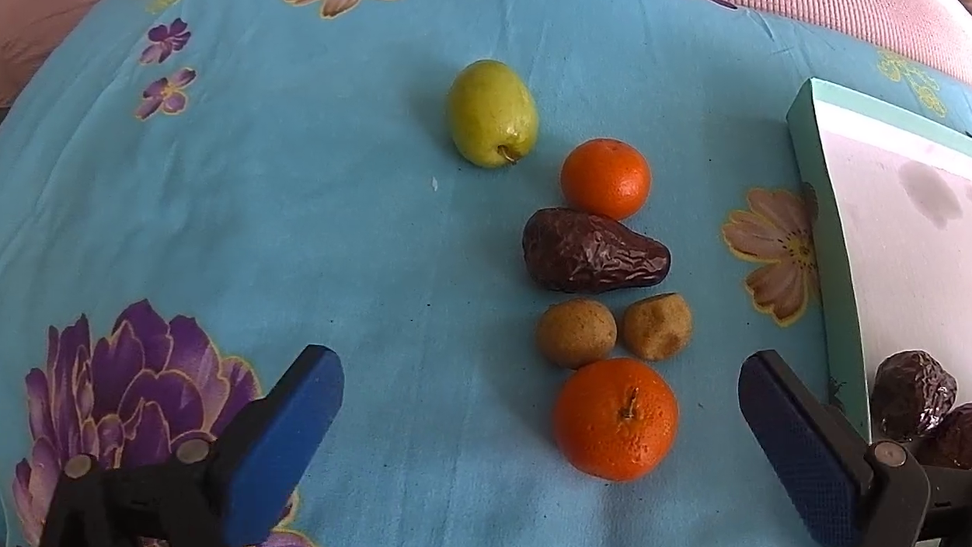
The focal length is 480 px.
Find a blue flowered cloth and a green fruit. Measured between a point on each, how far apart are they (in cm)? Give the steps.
Blue flowered cloth: pixel (228, 175), depth ≈ 18.8 cm
Green fruit: pixel (492, 116), depth ≈ 18.8 cm
Offset in the image plane ≈ 12.7 cm
Depth offset = 18.8 - 18.8 = 0.0 cm
Distance = √(offset in the image plane² + depth offset²) = √(12.7² + 0.0²) = 12.7 cm
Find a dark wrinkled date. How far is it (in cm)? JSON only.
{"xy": [574, 252], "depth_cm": 15.8}
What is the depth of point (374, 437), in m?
0.14
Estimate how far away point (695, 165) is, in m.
0.22
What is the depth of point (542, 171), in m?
0.21
